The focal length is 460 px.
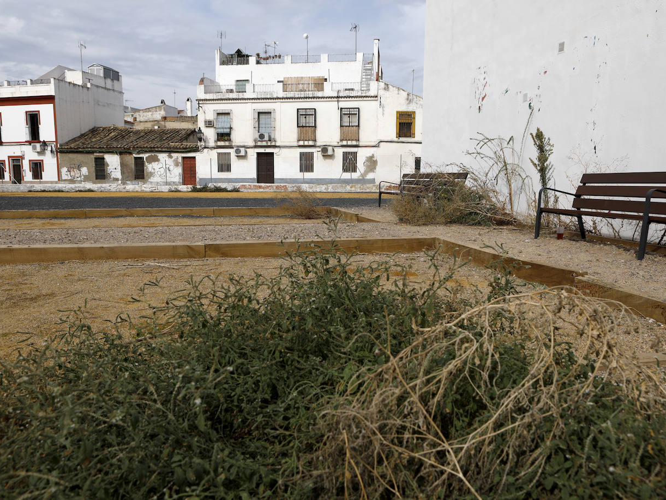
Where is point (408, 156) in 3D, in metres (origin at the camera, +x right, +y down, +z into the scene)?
(4.64, -5.68, 27.87)

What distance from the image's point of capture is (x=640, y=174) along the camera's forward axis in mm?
4549

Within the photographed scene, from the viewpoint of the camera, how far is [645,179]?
14.7 ft

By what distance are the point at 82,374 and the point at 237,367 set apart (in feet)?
1.71

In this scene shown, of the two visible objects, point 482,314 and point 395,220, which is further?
point 395,220

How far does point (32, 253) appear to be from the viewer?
14.2ft

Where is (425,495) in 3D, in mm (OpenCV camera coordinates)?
(235, 621, 1156)

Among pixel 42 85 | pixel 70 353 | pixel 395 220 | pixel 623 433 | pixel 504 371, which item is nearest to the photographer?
pixel 623 433

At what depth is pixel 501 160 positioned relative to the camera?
7.92m

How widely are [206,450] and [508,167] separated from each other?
753 cm

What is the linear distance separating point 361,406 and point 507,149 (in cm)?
740

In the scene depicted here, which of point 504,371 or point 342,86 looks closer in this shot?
point 504,371

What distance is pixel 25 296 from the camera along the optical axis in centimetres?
322

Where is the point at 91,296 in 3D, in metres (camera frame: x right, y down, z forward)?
(-1.62, 0.31, 3.13)

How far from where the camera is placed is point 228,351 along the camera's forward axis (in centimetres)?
170

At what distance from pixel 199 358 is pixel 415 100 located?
27.6m

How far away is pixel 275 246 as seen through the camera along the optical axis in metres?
4.58

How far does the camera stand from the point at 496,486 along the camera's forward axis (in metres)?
1.17

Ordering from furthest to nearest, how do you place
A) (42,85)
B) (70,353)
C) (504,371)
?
(42,85) > (70,353) > (504,371)

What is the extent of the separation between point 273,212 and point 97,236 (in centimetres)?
453

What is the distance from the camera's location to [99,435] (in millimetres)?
1263

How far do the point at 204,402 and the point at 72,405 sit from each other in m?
0.36

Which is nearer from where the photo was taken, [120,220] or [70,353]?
[70,353]
